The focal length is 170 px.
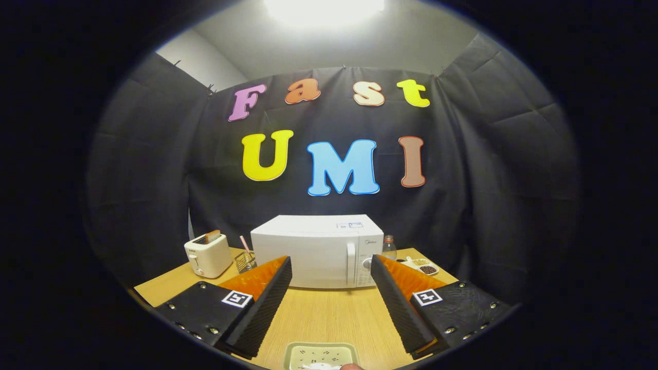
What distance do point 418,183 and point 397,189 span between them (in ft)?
0.411

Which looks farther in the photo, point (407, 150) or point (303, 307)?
point (407, 150)

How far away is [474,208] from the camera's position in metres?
0.629

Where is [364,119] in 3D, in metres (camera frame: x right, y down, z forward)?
(0.164, -0.437, 0.805)

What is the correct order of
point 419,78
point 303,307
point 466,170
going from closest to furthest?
1. point 303,307
2. point 466,170
3. point 419,78

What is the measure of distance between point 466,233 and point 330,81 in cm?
128.1

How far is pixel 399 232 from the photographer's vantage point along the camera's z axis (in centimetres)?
78.5

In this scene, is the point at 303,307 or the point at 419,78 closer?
the point at 303,307

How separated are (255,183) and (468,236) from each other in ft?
3.907

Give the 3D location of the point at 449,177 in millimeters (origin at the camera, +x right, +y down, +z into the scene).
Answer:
(607, -85, 737)

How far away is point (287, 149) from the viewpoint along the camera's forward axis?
834mm

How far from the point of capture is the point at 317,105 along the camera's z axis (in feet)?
2.725

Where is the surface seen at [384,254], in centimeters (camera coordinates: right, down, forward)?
(15.5, 22.0, 46.4)

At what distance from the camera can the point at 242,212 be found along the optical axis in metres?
0.830

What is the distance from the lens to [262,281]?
0.308 feet

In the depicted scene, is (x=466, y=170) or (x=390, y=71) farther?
(x=390, y=71)

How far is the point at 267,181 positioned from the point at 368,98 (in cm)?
77.4

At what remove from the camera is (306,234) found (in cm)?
45.6

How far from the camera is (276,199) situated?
2.728ft

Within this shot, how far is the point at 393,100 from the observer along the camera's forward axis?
31.19 inches

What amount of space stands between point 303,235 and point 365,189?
0.445 m

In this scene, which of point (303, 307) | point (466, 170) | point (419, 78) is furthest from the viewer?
point (419, 78)

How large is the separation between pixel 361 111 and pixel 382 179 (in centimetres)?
44.0
